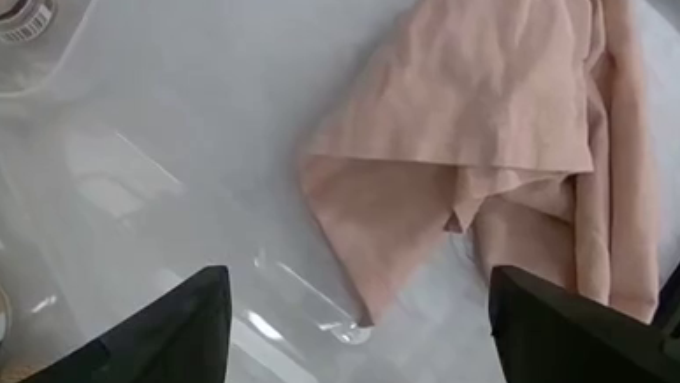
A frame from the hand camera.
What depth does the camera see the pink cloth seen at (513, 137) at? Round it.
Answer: Looks like 0.28 meters.
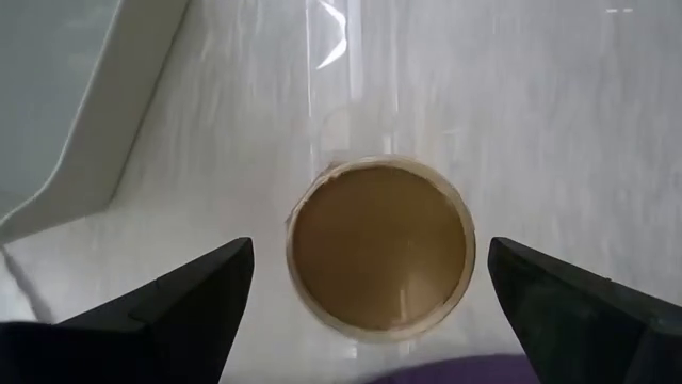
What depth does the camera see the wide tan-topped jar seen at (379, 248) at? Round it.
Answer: Looks like 0.11 meters.
